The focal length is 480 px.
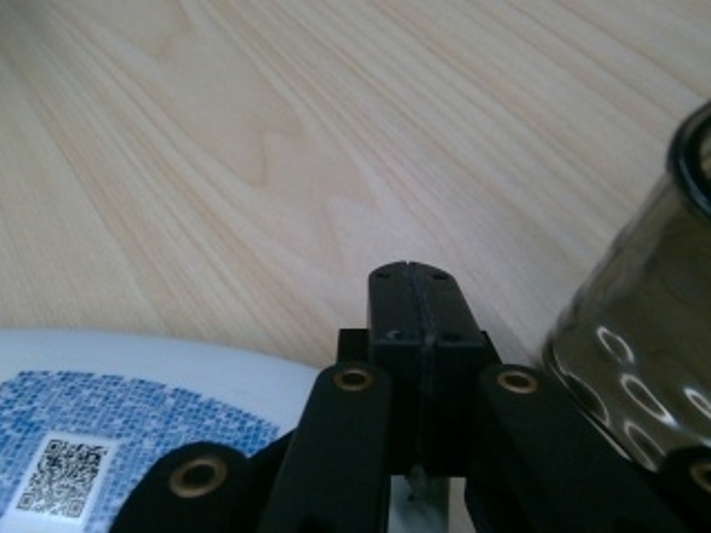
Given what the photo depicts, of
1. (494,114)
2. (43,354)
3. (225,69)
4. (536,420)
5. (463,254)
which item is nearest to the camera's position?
(536,420)

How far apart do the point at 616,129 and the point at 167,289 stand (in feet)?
0.50

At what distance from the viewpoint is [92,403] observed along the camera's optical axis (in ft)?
0.31

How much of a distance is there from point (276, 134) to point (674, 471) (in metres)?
0.15

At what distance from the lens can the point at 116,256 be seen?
151 millimetres

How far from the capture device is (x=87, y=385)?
0.10 meters

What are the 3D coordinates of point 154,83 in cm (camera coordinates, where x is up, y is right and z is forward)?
(7.0, -7.7, 18.5)

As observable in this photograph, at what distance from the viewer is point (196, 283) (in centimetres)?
14.4

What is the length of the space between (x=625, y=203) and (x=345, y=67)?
108 millimetres

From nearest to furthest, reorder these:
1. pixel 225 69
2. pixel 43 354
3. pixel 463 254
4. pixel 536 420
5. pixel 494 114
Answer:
pixel 536 420 < pixel 43 354 < pixel 463 254 < pixel 494 114 < pixel 225 69

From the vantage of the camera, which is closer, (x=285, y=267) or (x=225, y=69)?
(x=285, y=267)

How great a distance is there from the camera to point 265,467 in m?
0.06

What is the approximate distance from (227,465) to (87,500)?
0.05m

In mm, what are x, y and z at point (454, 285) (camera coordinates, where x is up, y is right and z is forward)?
(-4, 19, 94)

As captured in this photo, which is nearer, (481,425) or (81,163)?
(481,425)

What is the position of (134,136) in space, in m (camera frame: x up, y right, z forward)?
(0.047, -0.080, 0.174)

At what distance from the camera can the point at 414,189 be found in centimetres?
15.3

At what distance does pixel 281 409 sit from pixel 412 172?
91 millimetres

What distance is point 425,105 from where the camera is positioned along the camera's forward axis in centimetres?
16.8

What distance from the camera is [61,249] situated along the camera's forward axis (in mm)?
154

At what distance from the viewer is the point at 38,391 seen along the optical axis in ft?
0.31

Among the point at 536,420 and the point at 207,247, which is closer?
the point at 536,420

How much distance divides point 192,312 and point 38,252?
5.9cm
